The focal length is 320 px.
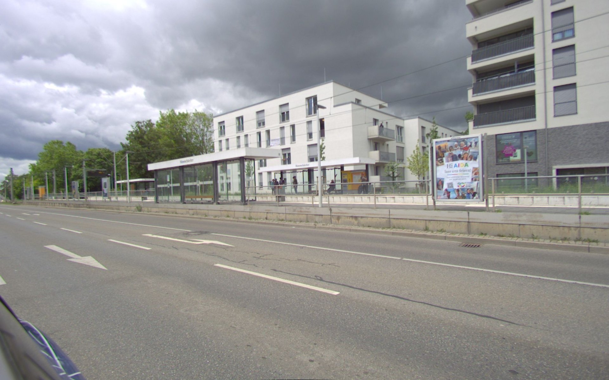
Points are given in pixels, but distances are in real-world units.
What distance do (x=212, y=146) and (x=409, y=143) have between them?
40.5m

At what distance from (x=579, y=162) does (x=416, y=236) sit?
920 inches

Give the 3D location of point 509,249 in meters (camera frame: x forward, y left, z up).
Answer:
(7.17, -4.75, -1.33)

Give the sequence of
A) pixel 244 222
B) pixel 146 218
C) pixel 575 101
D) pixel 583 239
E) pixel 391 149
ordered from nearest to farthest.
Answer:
pixel 583 239 < pixel 244 222 < pixel 146 218 < pixel 575 101 < pixel 391 149

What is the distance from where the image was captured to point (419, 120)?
47.2m

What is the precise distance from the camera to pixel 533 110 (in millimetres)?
25746

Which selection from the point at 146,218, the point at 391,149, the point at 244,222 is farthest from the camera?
the point at 391,149

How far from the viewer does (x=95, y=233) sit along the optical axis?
11.2m

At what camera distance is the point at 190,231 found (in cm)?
1136

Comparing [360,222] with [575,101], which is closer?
[360,222]

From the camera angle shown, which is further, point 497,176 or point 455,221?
point 455,221

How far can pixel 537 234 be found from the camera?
7.96m

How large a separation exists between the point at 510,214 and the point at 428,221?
2139 mm

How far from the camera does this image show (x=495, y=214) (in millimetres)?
8512

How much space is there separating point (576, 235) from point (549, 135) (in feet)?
74.0

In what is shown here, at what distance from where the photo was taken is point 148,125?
54.1 metres

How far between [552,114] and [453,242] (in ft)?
78.4

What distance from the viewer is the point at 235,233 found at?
1070 centimetres

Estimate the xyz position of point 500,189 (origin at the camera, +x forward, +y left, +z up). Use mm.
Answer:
(8589, -5431, -5)

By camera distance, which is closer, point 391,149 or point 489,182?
point 489,182

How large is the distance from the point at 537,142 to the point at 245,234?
1049 inches

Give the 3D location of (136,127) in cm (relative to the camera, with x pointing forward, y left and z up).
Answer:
(5439, 2805, 1028)

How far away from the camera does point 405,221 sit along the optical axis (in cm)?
1021
